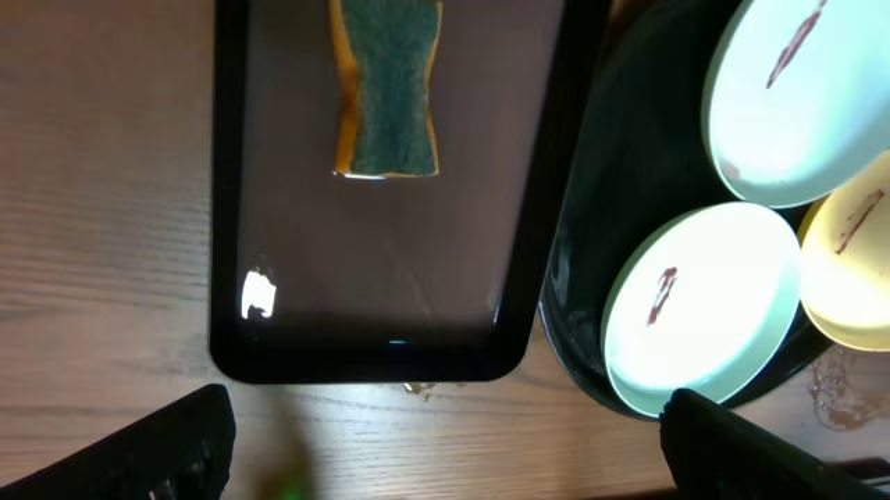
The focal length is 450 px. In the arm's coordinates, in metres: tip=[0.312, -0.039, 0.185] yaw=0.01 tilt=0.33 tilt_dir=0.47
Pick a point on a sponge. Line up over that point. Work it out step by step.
Sponge: at (384, 29)
Spot straight below the gripper: (353, 211)
Offset right in the image ≈ 0.016 m
Offset up in the image ≈ 0.096 m
Image right, in the arm's axes = (cos(yaw), sin(yaw)) = (cos(0.01), sin(0.01)) = (1.000, 0.010)
Image up, in the arm's axes = (-sin(yaw), cos(yaw)) = (-0.010, 1.000)
Move = offset right × image right + offset up × image up = 0.016 × (1.000, 0.010) + 0.096 × (-0.010, 1.000) = (0.015, 0.096) m
Target = tip + move = (0.312, -0.039) + (0.015, 0.096) = (0.327, 0.057) m
Distance to move = √(0.015² + 0.096²) = 0.097 m
Lined up to begin with (within 0.02 m)? 0.097 ≥ 0.02, so no
